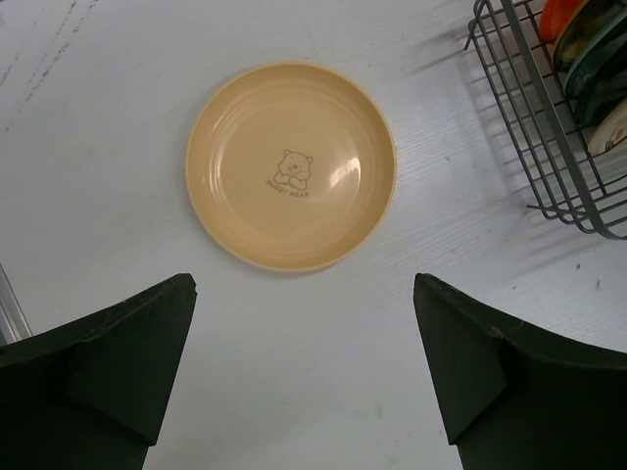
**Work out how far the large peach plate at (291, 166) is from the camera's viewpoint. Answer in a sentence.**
It's roughly 38.2 cm from the lens.

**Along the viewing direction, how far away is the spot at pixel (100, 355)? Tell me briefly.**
8.6 cm, roughly.

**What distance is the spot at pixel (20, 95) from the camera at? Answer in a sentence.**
It's about 38.4 cm away.

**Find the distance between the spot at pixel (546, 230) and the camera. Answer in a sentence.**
That's 38.9 cm.

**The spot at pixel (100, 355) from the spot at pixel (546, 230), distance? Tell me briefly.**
Straight line: 41.7 cm.

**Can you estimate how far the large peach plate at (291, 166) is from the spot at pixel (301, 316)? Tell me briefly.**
Approximately 15.0 cm.

